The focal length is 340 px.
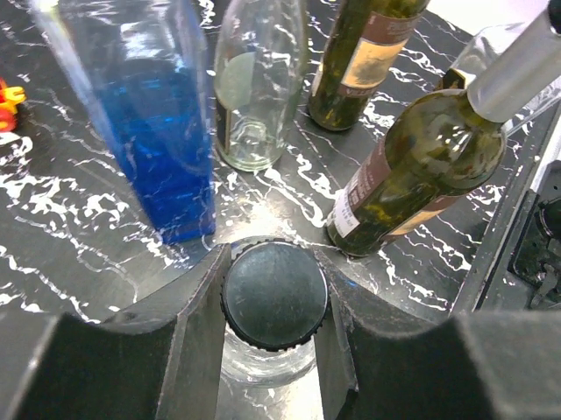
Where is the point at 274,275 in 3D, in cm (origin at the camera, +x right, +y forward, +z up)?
(0.0, 10.4, -1.9)

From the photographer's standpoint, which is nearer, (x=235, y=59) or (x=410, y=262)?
(x=235, y=59)

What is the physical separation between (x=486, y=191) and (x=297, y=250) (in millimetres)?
435

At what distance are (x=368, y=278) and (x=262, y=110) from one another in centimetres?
21.3

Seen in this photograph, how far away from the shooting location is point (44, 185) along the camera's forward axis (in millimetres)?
369

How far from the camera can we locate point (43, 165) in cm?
37.6

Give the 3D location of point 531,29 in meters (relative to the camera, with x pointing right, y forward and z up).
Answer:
(0.117, 0.154, 0.083)

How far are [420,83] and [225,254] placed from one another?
1.588 feet

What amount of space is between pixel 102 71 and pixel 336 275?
0.12 m

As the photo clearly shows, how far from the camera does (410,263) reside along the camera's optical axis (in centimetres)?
39.3

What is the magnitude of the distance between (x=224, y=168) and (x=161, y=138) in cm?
21.2

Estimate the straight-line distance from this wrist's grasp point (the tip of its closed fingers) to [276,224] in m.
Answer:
0.24

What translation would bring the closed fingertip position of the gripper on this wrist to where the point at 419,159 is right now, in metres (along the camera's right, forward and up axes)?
(0.095, 0.070, 0.052)

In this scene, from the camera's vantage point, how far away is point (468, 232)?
1.377 feet

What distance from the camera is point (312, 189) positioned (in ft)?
1.35

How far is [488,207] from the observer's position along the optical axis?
0.44 m

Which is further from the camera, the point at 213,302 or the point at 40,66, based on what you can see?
the point at 40,66

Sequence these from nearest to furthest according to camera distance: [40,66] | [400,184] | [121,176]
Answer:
[400,184] < [121,176] < [40,66]

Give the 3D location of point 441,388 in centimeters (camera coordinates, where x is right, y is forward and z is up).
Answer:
(2.0, 4.0, -2.1)

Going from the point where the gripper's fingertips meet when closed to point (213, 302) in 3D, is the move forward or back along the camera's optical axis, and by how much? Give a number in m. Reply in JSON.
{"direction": "back", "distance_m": 0.045}

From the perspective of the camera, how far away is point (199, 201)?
0.29 meters

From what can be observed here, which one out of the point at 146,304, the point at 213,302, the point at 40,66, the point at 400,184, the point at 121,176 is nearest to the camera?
the point at 146,304

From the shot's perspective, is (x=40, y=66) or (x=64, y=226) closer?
(x=64, y=226)

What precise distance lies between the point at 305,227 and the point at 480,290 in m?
0.22

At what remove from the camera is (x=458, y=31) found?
1.827 feet

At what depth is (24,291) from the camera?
12.85 inches

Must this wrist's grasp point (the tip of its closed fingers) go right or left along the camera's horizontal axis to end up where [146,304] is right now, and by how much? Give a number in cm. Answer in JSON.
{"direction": "left", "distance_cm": 2.9}
